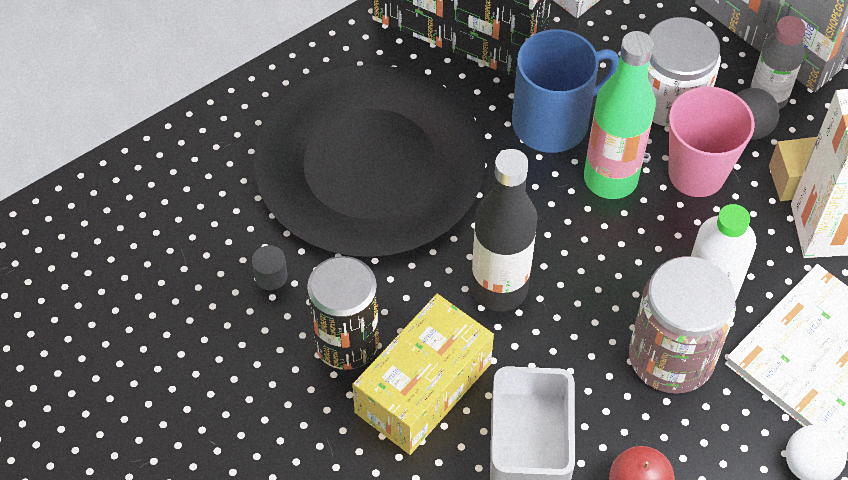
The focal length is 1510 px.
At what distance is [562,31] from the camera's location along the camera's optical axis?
1624 millimetres

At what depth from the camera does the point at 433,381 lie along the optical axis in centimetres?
145.4

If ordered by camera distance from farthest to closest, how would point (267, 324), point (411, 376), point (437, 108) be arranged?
1. point (437, 108)
2. point (267, 324)
3. point (411, 376)

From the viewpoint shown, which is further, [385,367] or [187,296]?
[187,296]

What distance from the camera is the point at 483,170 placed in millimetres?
1644

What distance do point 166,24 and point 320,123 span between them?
1270mm

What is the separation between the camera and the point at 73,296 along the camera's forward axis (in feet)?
5.173

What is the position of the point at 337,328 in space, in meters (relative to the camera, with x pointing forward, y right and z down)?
(1.455, -0.083, 0.085)

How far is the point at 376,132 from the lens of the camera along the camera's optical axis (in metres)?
1.682

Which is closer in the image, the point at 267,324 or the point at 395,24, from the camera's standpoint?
the point at 267,324

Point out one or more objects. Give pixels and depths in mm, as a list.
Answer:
- bottle (504, 237): 1448 mm
- bin (532, 424): 1501 mm

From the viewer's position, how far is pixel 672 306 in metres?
1.422

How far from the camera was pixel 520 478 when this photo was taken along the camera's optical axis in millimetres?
1433

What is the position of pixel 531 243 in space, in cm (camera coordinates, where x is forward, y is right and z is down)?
(148.0, 10.5, 0.3)

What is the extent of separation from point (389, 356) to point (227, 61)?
4.808 feet

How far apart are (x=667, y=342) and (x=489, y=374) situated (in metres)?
0.195

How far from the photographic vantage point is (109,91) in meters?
2.786

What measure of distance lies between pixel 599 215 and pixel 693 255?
5.46 inches
